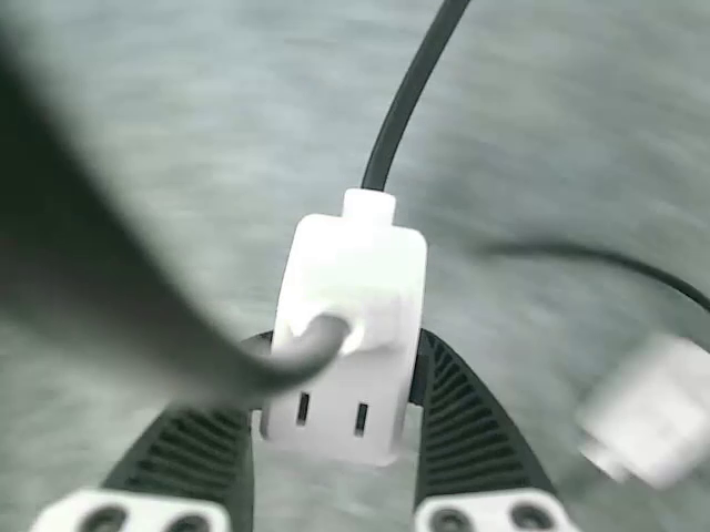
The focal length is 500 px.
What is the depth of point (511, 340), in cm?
19.8
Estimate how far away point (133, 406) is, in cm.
20.2
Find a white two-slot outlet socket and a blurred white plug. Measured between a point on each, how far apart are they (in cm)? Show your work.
White two-slot outlet socket: at (356, 278), depth ≈ 11.0 cm
Blurred white plug: at (642, 426), depth ≈ 18.0 cm
Gap across the image ≈ 11.5 cm
Depth gap = 18.0 - 11.0 = 7.0 cm
Distance = √(gap across the image² + depth gap²) = √(11.5² + 7.0²) = 13.5 cm
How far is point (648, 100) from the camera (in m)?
0.185
